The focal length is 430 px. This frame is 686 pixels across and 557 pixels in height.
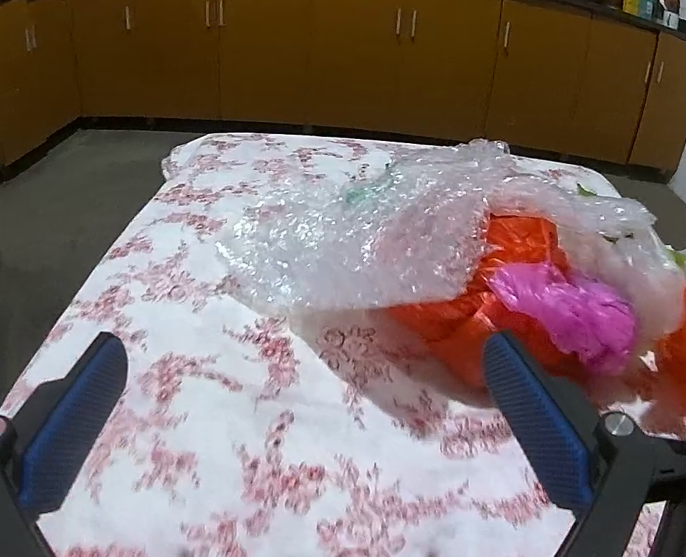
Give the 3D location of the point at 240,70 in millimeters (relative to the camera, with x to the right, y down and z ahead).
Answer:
(-407, -833, 1544)

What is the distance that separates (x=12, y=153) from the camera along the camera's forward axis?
128.7cm

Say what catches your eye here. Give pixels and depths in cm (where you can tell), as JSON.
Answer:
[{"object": "clear bubble-wrap sheet", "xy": [353, 230]}, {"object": "pink bag", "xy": [569, 307], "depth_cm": 19.9}, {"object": "floral cloth", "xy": [241, 461], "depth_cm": 20.0}]

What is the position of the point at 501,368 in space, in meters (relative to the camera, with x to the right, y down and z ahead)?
(0.044, 0.026, 0.111)

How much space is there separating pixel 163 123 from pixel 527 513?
1.993 m

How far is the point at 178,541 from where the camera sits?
0.160m

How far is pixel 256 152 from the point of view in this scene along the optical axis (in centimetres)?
47.8

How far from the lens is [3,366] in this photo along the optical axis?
73.3 cm

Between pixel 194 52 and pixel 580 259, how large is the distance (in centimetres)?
171.2

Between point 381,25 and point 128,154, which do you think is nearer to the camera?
point 381,25

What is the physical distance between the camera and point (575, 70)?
1456 mm

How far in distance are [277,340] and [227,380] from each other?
1.71 inches

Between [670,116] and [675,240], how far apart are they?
0.675 meters

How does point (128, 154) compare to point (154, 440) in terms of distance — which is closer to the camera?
point (154, 440)

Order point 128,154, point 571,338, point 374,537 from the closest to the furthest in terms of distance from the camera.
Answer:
point 374,537 → point 571,338 → point 128,154

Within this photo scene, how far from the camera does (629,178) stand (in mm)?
1752

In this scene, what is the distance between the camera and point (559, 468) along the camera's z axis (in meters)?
0.076

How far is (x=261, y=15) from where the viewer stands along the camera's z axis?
4.597 feet
